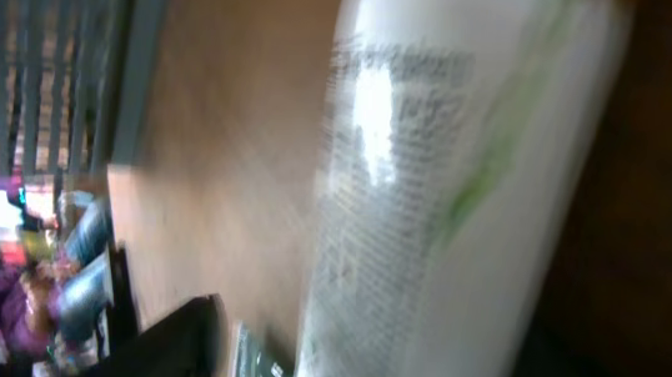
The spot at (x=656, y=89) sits 2.9 in from the camera.
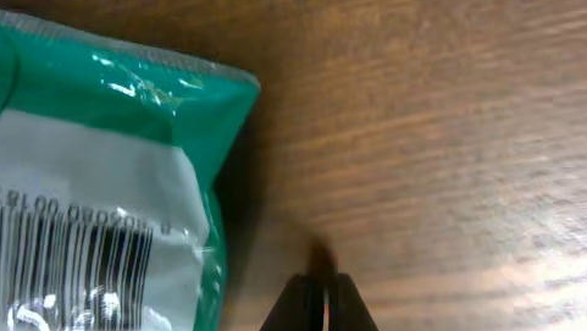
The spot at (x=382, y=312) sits 4.0 in from the camera.
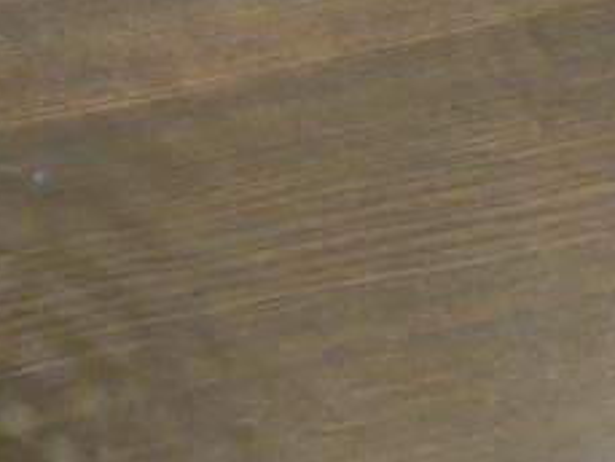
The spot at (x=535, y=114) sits 15.2 in from the camera.
